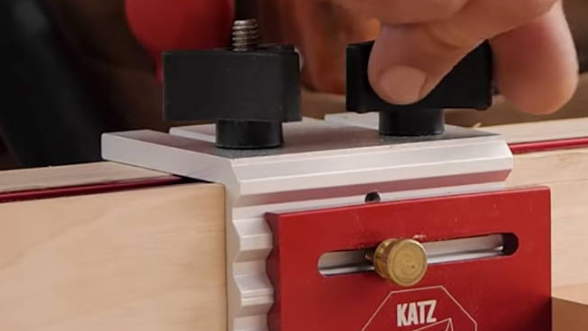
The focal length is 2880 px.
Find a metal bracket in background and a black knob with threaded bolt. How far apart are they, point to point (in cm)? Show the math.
Metal bracket in background: pixel (299, 187), depth ~ 59.1 cm
Black knob with threaded bolt: pixel (235, 90), depth ~ 59.2 cm
Offset in the image plane ~ 2.4 cm
Depth offset = 59.2 - 59.1 = 0.1 cm
Total distance = sqrt(offset in the image plane**2 + depth offset**2) = sqrt(2.4**2 + 0.1**2) = 2.4 cm
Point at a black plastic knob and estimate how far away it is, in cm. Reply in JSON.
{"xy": [429, 105], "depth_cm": 61.6}
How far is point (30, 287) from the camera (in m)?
0.565
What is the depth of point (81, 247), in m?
0.570
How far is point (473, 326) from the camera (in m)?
0.616
